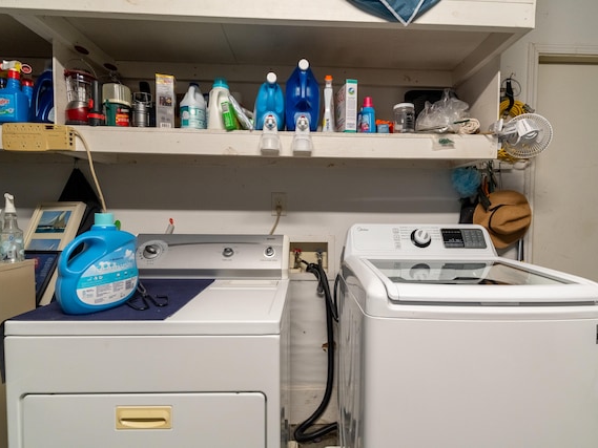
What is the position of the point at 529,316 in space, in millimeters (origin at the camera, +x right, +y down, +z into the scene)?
(582, 234, 773)

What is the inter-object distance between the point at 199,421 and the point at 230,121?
97 centimetres

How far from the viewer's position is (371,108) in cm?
128

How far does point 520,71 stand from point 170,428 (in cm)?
214

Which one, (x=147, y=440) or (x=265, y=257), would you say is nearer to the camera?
(x=147, y=440)

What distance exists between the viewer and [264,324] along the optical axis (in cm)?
81

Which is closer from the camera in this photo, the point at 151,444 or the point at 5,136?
the point at 151,444

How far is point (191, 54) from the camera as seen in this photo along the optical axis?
1.46 meters

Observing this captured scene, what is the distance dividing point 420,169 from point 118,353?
4.81ft

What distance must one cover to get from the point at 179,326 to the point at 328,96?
98cm

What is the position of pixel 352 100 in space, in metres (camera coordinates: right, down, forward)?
(0.21, -0.48, 1.22)

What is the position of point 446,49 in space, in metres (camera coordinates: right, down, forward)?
(0.63, -0.75, 1.33)

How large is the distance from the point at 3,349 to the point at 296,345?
110 centimetres

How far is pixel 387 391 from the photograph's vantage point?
2.61 feet

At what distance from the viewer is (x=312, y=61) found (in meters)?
1.48

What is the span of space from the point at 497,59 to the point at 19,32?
1.95 meters

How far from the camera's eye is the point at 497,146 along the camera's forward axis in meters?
1.19

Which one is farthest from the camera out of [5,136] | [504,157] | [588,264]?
[588,264]

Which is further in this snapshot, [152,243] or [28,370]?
[152,243]

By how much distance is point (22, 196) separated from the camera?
1.62 metres

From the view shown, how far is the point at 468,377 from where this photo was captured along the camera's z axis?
778 millimetres

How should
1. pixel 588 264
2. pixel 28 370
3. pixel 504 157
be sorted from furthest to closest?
pixel 588 264 → pixel 504 157 → pixel 28 370

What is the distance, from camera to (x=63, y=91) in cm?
123
